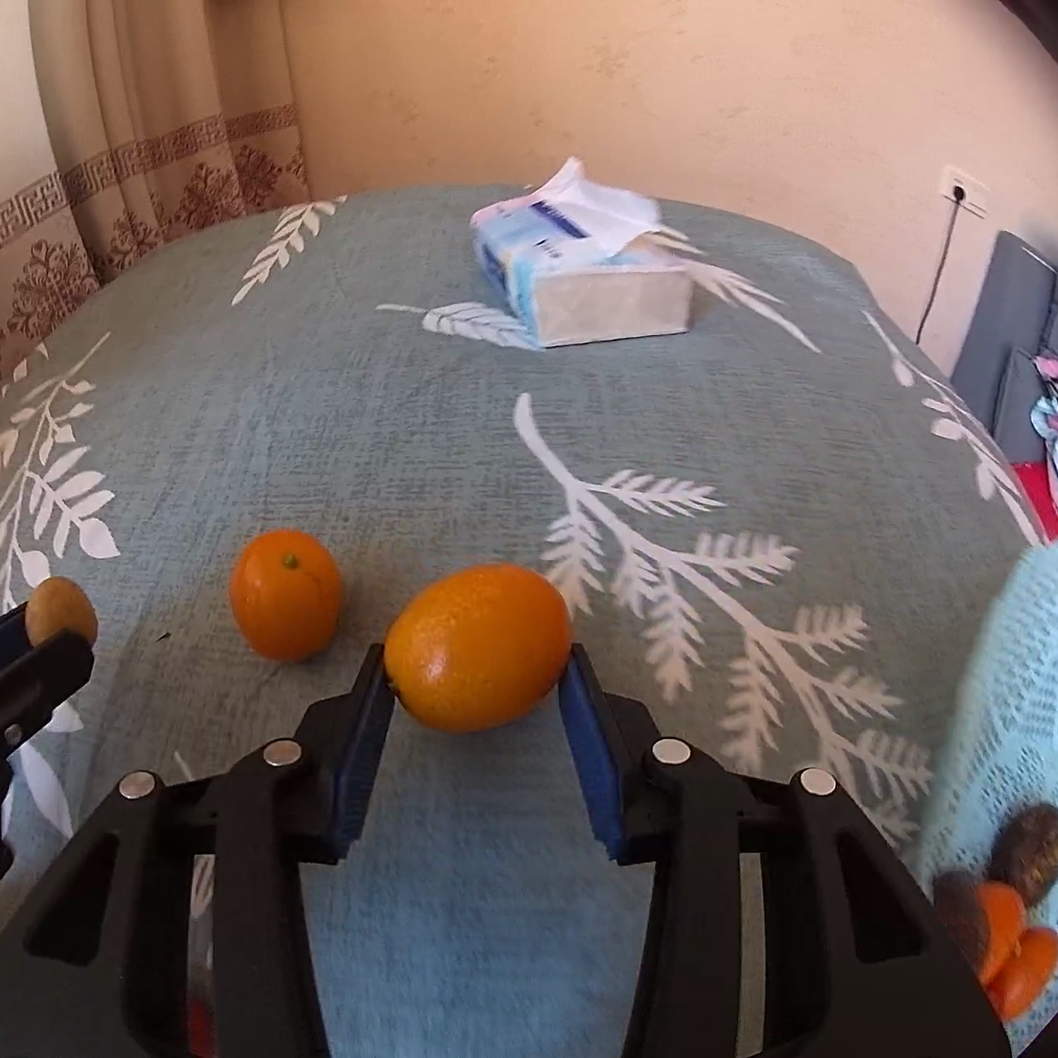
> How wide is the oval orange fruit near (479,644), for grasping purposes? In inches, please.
1.6 inches
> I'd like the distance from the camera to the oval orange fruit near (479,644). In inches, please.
3.9 inches
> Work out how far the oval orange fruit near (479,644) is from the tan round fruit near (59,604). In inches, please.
4.9 inches
